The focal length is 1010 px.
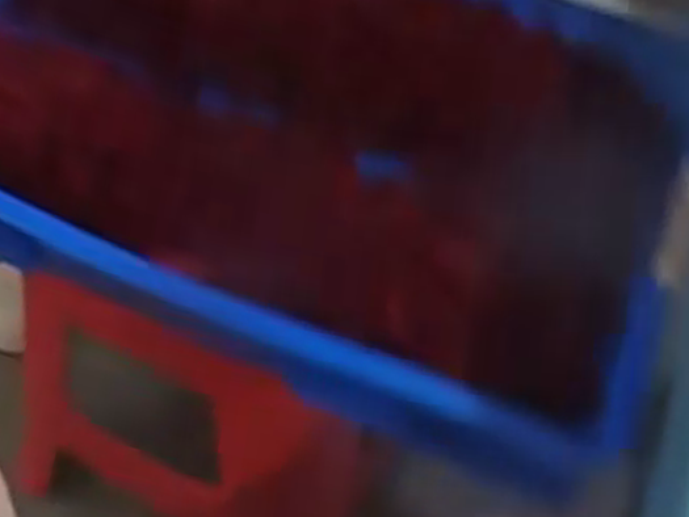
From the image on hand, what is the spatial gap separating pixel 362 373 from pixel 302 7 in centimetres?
32.5

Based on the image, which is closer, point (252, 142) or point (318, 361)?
point (318, 361)

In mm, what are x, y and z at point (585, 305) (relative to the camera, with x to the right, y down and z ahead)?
(145, 28, 621)

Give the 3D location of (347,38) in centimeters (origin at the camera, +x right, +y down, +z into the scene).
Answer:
(0.1, -16.3, 75.0)

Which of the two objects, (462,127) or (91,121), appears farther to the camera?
(462,127)

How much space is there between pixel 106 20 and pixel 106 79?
12.0 cm

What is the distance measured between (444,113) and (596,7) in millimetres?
133

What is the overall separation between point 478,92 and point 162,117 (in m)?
0.23

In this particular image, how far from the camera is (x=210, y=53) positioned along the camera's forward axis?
30.02 inches

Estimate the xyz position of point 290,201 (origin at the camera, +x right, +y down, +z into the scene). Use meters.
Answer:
(-0.035, -0.037, 0.653)

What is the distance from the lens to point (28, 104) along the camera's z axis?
2.182 ft

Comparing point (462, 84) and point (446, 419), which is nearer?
point (446, 419)

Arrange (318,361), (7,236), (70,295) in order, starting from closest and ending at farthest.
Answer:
(318,361) → (7,236) → (70,295)

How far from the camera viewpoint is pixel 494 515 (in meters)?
0.98

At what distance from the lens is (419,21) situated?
2.451 feet

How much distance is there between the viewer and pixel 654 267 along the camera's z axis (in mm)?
610

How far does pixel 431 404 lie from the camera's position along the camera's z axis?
551 millimetres

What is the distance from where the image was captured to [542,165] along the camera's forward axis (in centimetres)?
71.1

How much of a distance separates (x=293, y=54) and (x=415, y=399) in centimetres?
31.3

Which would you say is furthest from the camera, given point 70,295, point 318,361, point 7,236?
point 70,295

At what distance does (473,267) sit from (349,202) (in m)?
0.09

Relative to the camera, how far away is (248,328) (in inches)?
22.06

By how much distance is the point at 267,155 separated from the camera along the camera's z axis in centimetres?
65.4
